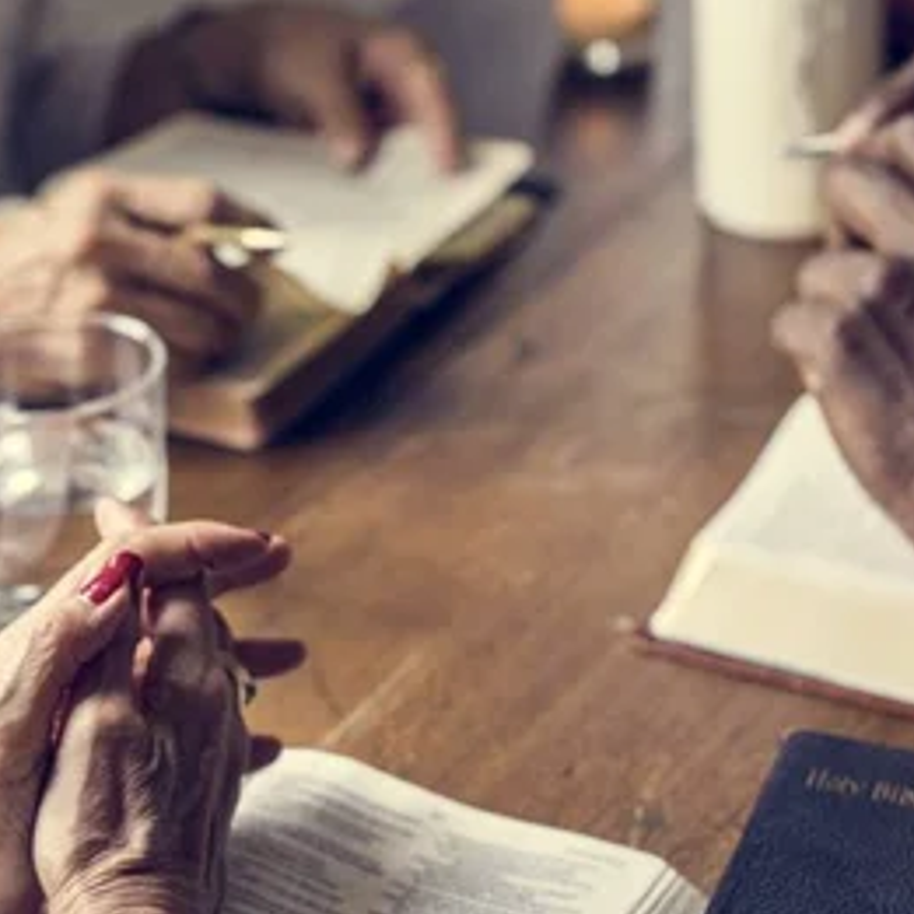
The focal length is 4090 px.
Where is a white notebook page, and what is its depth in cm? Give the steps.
Pixel: (334, 197)
Opposite edges: (99, 159), (474, 218)
Span in the image = √((474 - 99)² + (218 - 159)²) = 380 px
Actual span ≈ 14.7 cm
Depth = focal length × actual span / span in the image = 4090 × 14.7 / 380 = 158.2 cm
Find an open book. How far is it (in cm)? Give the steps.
Pixel: (330, 253)
Opposite edges: (173, 386), (523, 145)
Span in the image = √((523 - 173)² + (386 - 145)²) = 425 px
Actual span ≈ 16.0 cm
Depth = focal length × actual span / span in the image = 4090 × 16.0 / 425 = 154.0 cm
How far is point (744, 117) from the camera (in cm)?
154.2
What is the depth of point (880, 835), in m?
1.17
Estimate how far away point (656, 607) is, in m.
1.32
